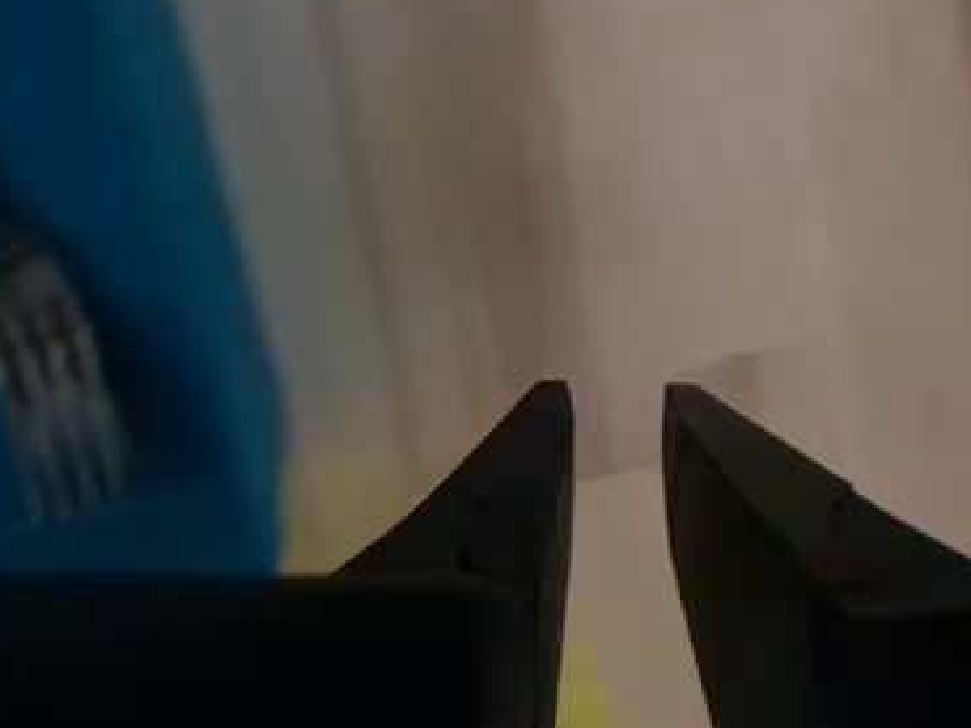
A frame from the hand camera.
Prompt: Please tell me how far I should go up or down in the gripper's own frame to center on the blue bin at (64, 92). Use millimetres. Answer in a sentence.
Response: On the wrist cam picture, the blue bin is away from where the fingers aim, vertically, by 31 mm up.

Prompt: Report the distance the blue bin lies ahead of the fingertips along the gripper's heading. Use millimetres. Answer in a sentence.
Response: Depth-wise, along the approach, the blue bin lies in front of the fingers by 98 mm.

Prompt: In which direction and by how much should the end effector translate sideways to align with the blue bin? Use millimetres. Answer in a sentence.
Response: The TCP must translate sideways to align with the blue bin, by 124 mm to the left.

